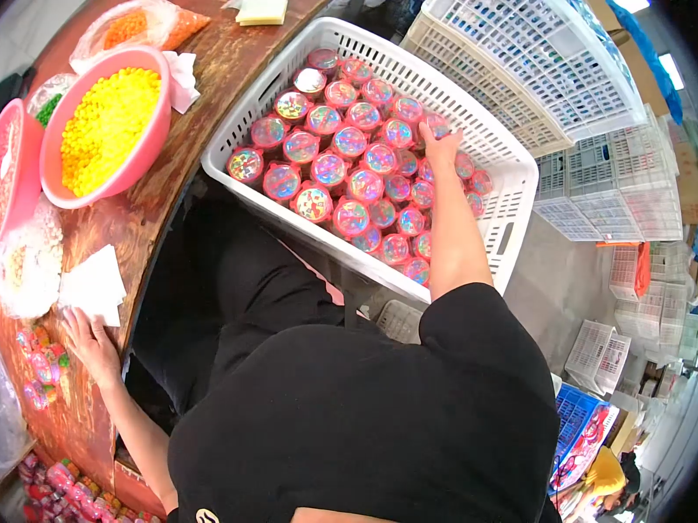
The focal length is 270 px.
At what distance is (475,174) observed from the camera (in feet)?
2.08

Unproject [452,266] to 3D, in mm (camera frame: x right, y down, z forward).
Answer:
(149, 7, 367)

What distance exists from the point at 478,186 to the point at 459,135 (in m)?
0.18

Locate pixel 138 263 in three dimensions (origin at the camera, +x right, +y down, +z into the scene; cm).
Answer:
(-30.7, 0.2, 30.5)

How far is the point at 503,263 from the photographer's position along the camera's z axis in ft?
1.64

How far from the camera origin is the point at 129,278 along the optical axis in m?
0.30

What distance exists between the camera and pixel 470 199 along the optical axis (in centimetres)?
63.4

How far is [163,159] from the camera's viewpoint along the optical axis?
0.31 metres

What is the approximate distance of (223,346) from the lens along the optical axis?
0.34 metres

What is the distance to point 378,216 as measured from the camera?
1.936ft

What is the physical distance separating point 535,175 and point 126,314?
2.793 feet

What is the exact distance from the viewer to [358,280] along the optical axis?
1053mm

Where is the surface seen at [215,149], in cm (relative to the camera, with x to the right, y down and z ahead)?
(-21.0, -18.1, 36.4)

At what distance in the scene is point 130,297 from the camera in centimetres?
30.2
